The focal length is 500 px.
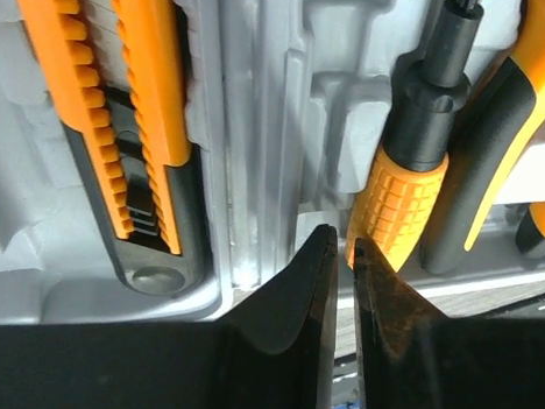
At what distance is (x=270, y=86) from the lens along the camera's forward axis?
3.96 inches

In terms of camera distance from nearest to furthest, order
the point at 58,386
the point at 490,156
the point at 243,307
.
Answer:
the point at 58,386 → the point at 243,307 → the point at 490,156

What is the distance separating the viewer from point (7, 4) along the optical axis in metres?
0.089

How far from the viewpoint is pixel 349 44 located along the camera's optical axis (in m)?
0.105

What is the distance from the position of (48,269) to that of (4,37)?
0.086m

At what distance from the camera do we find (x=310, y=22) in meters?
0.097

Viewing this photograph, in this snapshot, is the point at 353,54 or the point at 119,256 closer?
the point at 353,54

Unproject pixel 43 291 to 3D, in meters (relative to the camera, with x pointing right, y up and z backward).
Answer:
(-0.068, -0.026, -0.165)

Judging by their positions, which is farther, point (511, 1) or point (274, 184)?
point (274, 184)

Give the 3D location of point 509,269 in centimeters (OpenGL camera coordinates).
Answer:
(8.6, -2.4, -17.3)

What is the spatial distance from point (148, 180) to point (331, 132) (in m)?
0.044

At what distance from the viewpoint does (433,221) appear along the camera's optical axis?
14.7 centimetres

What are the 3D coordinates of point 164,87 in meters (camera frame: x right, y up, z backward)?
(-0.020, 0.022, -0.098)

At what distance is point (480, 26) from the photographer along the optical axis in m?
0.102

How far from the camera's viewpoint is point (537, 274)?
0.568 ft

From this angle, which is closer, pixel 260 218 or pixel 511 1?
pixel 511 1

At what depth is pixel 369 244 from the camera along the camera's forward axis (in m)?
0.127

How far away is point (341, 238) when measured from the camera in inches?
6.38

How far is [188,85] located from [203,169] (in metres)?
0.025

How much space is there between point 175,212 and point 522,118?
8.7 cm

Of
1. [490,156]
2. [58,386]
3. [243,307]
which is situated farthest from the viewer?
[490,156]

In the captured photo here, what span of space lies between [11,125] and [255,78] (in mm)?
57

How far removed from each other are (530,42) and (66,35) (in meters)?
0.093
